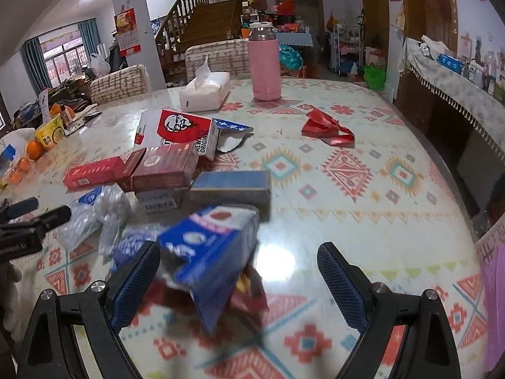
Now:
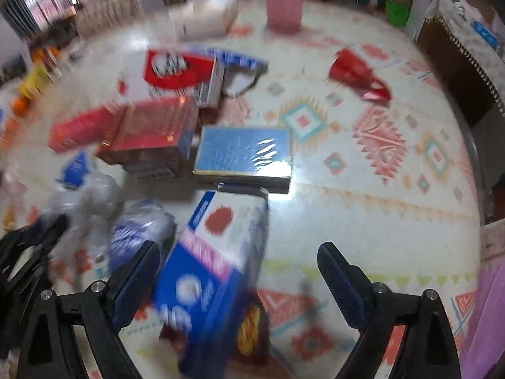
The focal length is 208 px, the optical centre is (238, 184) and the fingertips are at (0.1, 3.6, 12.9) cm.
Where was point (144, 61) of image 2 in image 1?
[158, 117]
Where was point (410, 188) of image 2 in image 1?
[379, 200]
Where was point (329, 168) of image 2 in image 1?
[303, 195]
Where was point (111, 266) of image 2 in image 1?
[115, 262]
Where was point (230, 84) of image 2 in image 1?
[223, 144]
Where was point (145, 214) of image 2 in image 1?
[150, 229]
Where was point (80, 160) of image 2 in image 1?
[94, 193]
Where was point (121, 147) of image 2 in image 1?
[137, 173]
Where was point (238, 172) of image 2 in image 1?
[230, 188]
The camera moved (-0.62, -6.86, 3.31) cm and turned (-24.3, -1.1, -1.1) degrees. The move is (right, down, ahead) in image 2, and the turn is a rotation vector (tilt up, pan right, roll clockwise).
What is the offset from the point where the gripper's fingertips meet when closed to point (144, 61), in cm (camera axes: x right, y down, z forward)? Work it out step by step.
Match in image 1: (158, 117)
Lens distortion: too large to triangulate
Estimated depth ≈ 17.2 cm
Right of the camera ≈ -9.7 cm
Down from the camera ≈ -12.8 cm
From the fingertips = (right, down, depth) − fingertips = (-9.7, -12.8, 17.2) − (0.1, 3.6, 12.9) = (-9.8, -16.4, 4.3) cm
Between the fingers? no
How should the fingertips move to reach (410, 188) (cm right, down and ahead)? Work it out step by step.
Match in image 1: (379, 200)
Lens distortion: noticeable, but triangulation still works here
Without the rotation = (379, 200) rotated by (24.3, 1.1, 1.1) degrees = (394, 111)
Shift in y = 111 − 188 = -77 px
Pixels from centre = 111 − 184 = -73 px
Depth = (focal length × move down − pixels from centre × move ahead) ÷ shift = (208 × (-6.86) − (-73) × 3.31) ÷ (-77) = (-1426.88 − (-241.63)) ÷ (-77) = -1185.25 ÷ (-77) = 15.4 cm
Right of the camera ≈ 17.1 cm
Down from the camera ≈ 0.4 cm
From the fingertips = (right, down, depth) − fingertips = (17.1, 0.4, 15.4) − (0.1, 3.6, 12.9) = (17.0, -3.2, 2.5) cm
Between the fingers? no
